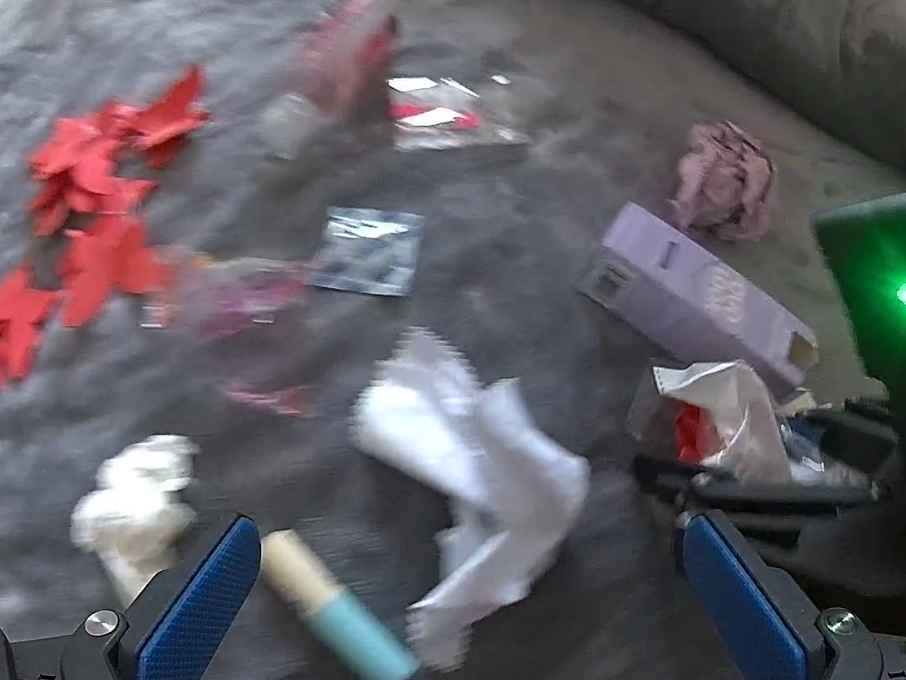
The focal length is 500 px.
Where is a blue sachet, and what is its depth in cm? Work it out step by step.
Pixel: (371, 251)
Edges: (318, 245), (418, 257)
Apparent size = √((418 - 318)² + (257 - 245)²) = 101 px
True size ≈ 4.6 cm
Depth = focal length × true size / apparent size = 500 × 4.6 / 101 = 22.8 cm
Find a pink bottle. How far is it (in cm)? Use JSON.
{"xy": [344, 52], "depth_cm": 22.6}
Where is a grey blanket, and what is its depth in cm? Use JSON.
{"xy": [547, 68], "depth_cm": 29.4}
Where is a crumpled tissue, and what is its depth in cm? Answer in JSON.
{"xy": [140, 502], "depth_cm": 14.6}
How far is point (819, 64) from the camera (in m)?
0.28
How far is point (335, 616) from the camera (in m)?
0.15
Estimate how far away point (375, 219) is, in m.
0.23
